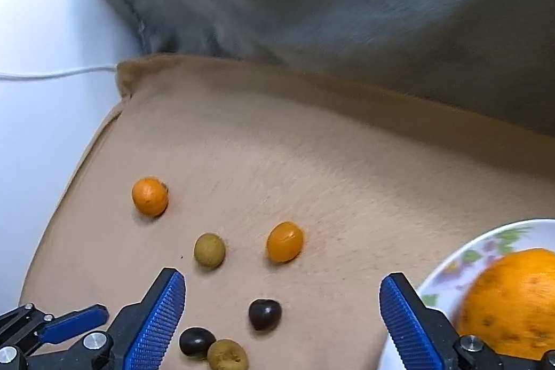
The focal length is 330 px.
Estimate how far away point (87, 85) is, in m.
0.357
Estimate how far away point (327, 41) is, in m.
0.202
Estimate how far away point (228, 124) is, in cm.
30.8
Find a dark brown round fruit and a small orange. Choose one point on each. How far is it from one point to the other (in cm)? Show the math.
Dark brown round fruit: pixel (266, 312), depth ≈ 20.6 cm
Small orange: pixel (283, 244), depth ≈ 22.0 cm
Difference in the image plane ≈ 4.5 cm
Depth difference = 22.0 - 20.6 = 1.4 cm
Distance = sqrt(difference in the image plane^2 + depth difference^2) = sqrt(4.5^2 + 1.4^2) = 4.7 cm
